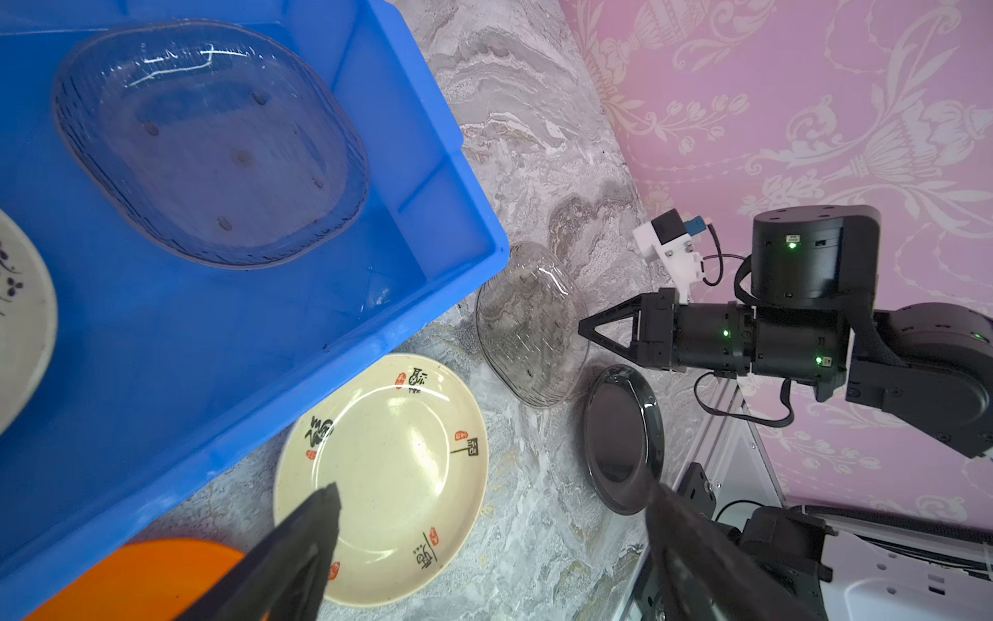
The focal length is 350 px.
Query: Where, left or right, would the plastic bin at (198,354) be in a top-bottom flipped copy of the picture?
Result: left
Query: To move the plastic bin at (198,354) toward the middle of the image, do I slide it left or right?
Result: right
